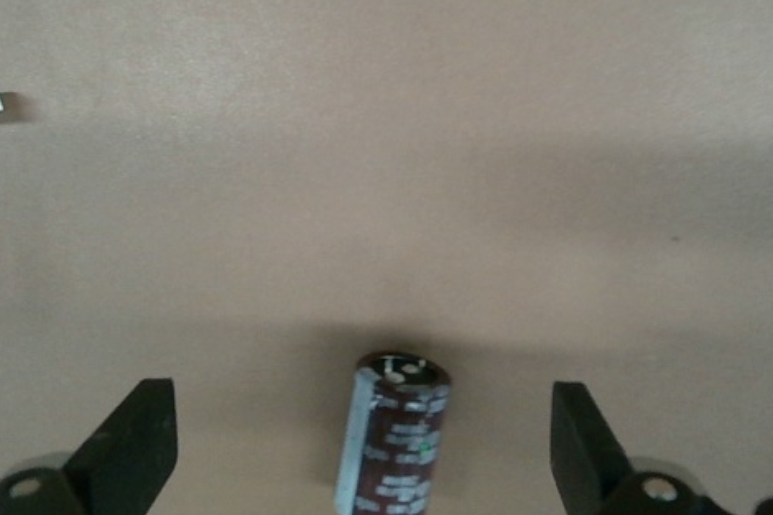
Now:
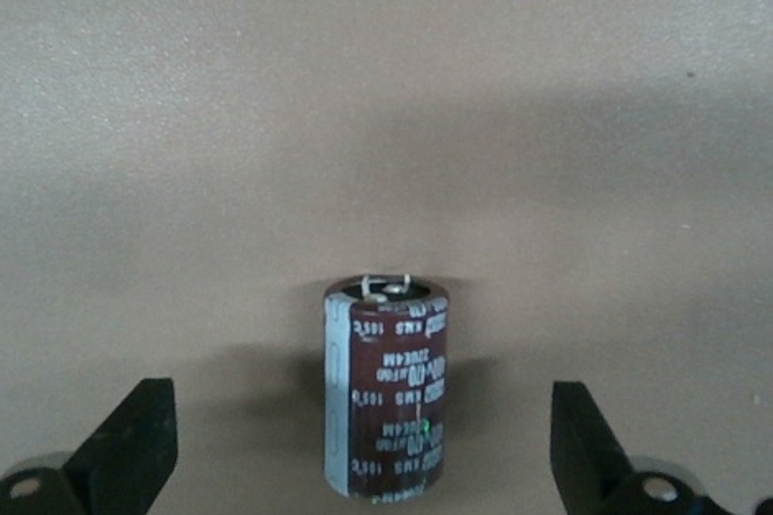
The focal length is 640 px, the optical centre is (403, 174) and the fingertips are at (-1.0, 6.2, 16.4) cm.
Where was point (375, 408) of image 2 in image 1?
[380, 462]
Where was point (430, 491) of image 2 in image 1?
out of view
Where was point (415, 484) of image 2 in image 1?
out of view
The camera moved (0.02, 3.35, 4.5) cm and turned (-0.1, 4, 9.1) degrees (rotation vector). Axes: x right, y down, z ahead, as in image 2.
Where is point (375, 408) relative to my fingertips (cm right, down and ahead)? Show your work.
Match in image 1: (380, 462)
Lens distortion: small
Corrected for the turn = (380, 462) rotated by (0.1, -4, -9.1) degrees = (381, 465)
Shift in y = 465 − 408 = 57 px
Pixels from centre = 465 − 174 = 291 px
Depth = (focal length × move down − pixels from centre × move ahead) ÷ shift = (640 × 3.35 − 291 × 4.5) ÷ 57 = (2144 − 1309.5) ÷ 57 = 834.5 ÷ 57 = 14.6 cm
Right of the camera = (x − centre x) × depth ÷ focal length = (375 − 403) × 14.6 ÷ 640 = -0.6 cm
Down from the camera = (y − centre y) × depth ÷ focal length = (408 − 174) × 14.6 ÷ 640 = 5.3 cm
From the fingertips = (right, down, depth) − fingertips = (-0.6, 5.3, 14.6) − (-1.0, 6.2, 16.4) = (0.4, -0.9, -1.8) cm
Between the fingers? maybe
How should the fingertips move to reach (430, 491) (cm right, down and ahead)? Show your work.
Match in image 1: out of view, so can't triangulate
Depth ≈ 17.6 cm
Right of the camera = (x − centre x) × depth ÷ focal length = (430 − 403) × 17.6 ÷ 640 = 0.7 cm
Down from the camera = (y − centre y) × depth ÷ focal length = (491 − 174) × 17.6 ÷ 640 = 8.7 cm
From the fingertips = (right, down, depth) − fingertips = (0.7, 8.7, 17.6) − (-1.0, 6.2, 16.4) = (1.7, 2.5, 1.2) cm
Between the fingers? no
